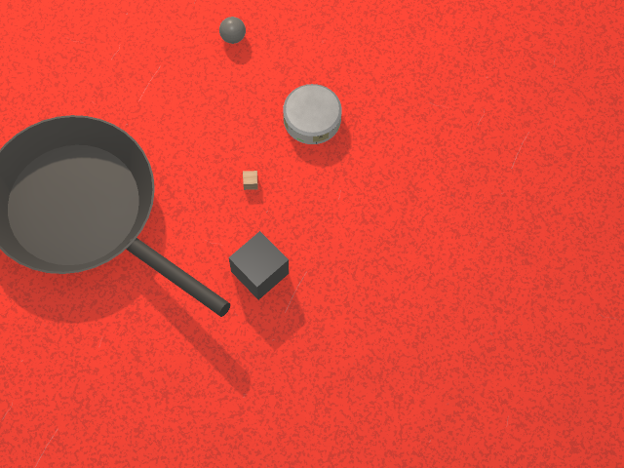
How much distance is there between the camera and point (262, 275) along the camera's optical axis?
4.783 feet

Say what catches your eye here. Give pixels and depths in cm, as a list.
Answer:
- ball [232, 29]: 161.9 cm
- block [250, 180]: 154.8 cm

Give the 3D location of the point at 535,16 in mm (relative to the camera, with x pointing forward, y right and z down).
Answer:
(1678, 344, -335)

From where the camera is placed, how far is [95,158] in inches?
62.07

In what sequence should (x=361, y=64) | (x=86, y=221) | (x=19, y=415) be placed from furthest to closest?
(x=361, y=64)
(x=86, y=221)
(x=19, y=415)

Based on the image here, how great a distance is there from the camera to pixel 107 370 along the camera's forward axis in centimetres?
146.6

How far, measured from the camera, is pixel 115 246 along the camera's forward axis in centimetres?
152.7

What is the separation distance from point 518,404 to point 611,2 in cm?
65.8

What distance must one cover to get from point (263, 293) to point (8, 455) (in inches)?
15.63

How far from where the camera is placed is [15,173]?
1.560 metres

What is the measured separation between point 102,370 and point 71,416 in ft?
0.241

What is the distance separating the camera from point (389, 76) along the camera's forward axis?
163.6 centimetres

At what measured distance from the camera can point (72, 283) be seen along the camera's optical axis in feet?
4.957

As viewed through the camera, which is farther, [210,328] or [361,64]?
[361,64]

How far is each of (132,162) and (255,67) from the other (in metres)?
0.241

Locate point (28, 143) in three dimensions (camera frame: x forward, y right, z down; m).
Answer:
(1.558, -0.405, -0.129)

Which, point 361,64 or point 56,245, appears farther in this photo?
point 361,64

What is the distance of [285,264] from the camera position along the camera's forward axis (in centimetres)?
147.2
